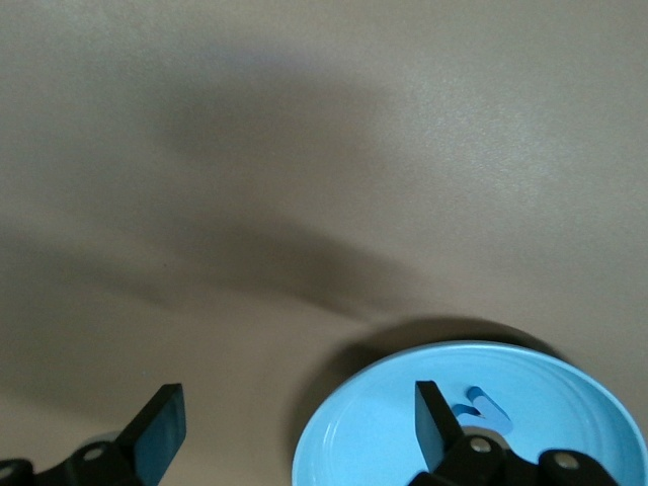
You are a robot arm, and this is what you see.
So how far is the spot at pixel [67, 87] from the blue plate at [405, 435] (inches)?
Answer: Best guess: 10.6 in.
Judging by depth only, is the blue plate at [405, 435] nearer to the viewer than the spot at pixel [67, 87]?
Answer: no
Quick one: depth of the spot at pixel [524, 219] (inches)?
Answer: Roughly 7.8 in.
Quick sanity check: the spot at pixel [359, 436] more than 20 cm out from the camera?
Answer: yes
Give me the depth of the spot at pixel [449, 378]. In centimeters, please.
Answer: 22.3 cm or so.
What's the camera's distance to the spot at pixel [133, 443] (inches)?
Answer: About 4.4 in.
